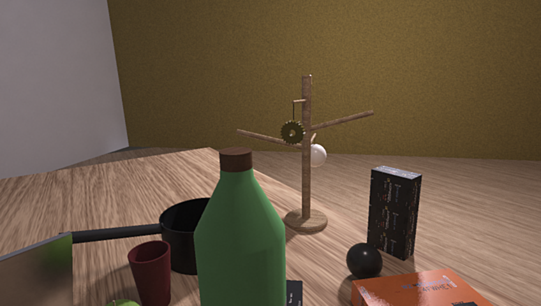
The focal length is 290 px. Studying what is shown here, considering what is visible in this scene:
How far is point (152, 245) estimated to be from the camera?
515mm

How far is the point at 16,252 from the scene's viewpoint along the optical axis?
34.6 cm

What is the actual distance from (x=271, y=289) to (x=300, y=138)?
0.34 metres

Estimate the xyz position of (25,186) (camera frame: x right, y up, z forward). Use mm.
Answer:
(-931, -127, 1112)

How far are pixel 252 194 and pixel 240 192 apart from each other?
1.1 centimetres

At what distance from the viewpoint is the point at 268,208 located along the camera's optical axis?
0.883 feet

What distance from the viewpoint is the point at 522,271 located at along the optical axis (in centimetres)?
153.1

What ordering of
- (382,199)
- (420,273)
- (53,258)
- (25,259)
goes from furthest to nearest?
1. (382,199)
2. (420,273)
3. (53,258)
4. (25,259)

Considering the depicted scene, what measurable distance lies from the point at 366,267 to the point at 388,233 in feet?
0.43

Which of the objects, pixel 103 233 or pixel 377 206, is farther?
pixel 377 206

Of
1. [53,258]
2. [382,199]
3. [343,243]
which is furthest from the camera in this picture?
[343,243]

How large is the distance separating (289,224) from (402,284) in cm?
31.9

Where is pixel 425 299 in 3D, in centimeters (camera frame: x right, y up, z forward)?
(23.5, -22.3, 44.6)

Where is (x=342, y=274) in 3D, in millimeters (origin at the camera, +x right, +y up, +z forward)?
(141, -237, 570)

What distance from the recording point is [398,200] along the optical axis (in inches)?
23.20

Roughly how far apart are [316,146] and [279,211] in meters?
0.21

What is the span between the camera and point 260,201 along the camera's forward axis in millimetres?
264

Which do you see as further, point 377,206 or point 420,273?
point 377,206

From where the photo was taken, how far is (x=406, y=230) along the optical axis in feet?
1.92

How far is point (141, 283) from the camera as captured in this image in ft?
1.53

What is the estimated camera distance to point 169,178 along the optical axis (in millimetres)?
1154

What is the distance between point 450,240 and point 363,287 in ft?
5.62
